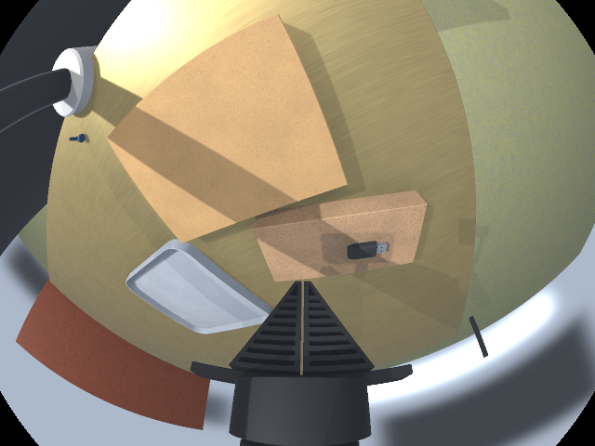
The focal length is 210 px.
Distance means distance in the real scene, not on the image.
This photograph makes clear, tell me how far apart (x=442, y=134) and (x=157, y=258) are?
0.425 metres

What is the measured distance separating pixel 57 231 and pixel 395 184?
0.684 m

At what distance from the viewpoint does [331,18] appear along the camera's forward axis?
115 mm

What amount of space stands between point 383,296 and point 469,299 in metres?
2.255

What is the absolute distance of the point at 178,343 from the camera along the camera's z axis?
57.5 cm

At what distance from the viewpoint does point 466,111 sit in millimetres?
641

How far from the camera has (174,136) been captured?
0.514 ft

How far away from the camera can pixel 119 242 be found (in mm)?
277

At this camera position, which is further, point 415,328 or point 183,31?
point 415,328

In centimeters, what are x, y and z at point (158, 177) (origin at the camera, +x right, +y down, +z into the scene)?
(-14.2, -4.6, 18.2)

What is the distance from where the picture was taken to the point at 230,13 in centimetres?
11.0

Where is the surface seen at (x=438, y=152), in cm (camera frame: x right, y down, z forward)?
(15.2, -7.6, 18.6)

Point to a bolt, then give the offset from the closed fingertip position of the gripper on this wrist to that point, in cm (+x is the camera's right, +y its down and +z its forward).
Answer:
[79,138], offset (-28.2, -15.0, 1.7)

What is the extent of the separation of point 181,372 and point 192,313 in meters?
0.983

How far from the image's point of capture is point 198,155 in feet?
0.557

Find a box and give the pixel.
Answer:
[230, 135]

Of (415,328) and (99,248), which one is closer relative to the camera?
(99,248)

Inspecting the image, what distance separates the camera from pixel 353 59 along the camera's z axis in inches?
5.44

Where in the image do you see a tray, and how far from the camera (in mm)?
[195, 291], 340 mm

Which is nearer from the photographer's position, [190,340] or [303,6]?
[303,6]

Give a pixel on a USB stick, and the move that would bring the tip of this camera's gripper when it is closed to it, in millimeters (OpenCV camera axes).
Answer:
[365, 250], offset (69, -13, 83)
